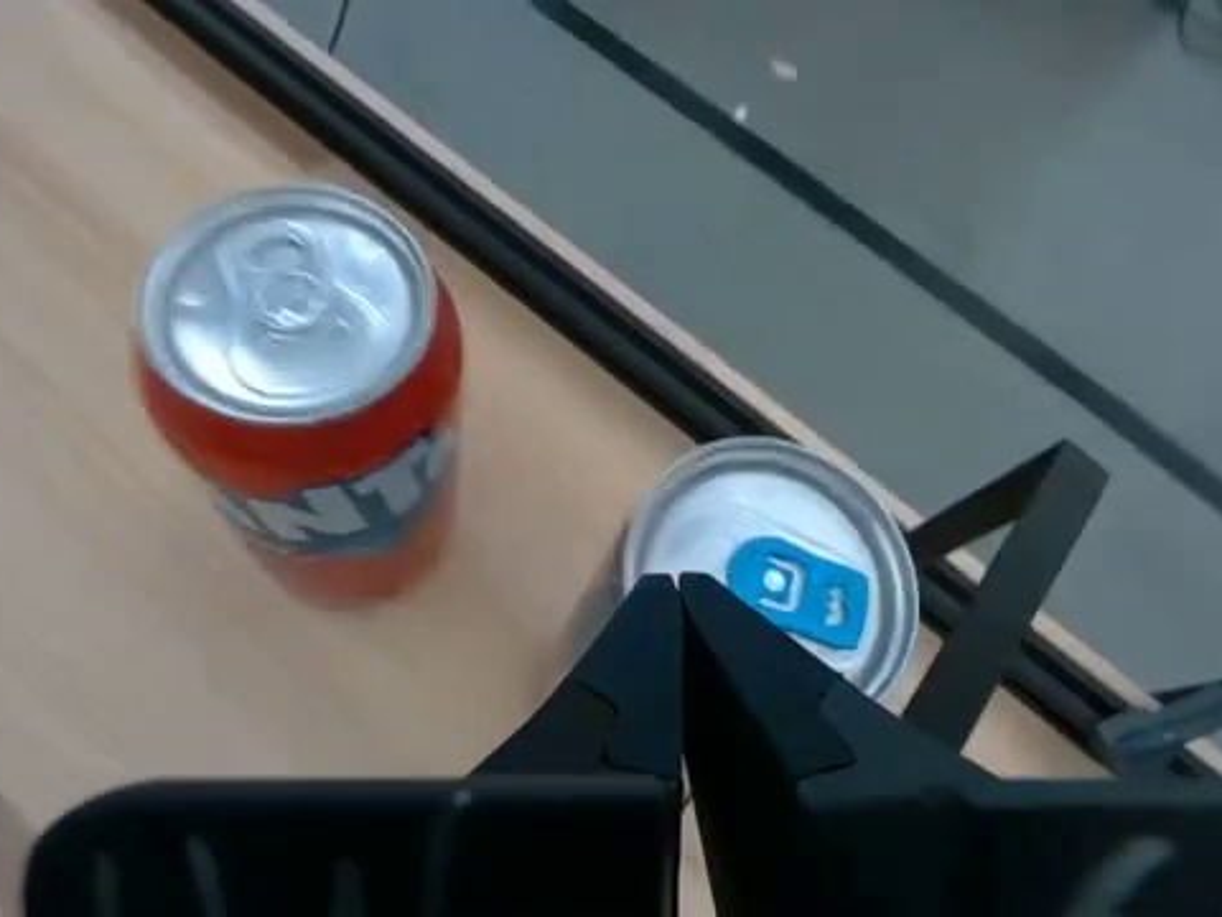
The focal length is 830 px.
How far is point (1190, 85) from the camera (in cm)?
203.6
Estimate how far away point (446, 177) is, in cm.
36.0
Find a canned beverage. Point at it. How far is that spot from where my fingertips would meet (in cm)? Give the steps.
Where the fingertips would meet: at (689, 604), depth ≈ 10.9 cm
Canned beverage: at (299, 329), depth ≈ 15.5 cm
Forward = object depth - fingertip depth = 15.5 - 10.9 = 4.6 cm
Right of the fingertips ≈ -6.9 cm
Down from the fingertips ≈ -4.4 cm
Straight-line distance = √(forward² + right² + down²) = √(4.6² + (-6.9)² + (-4.4)²) = 9.4 cm
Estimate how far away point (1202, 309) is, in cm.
172.6
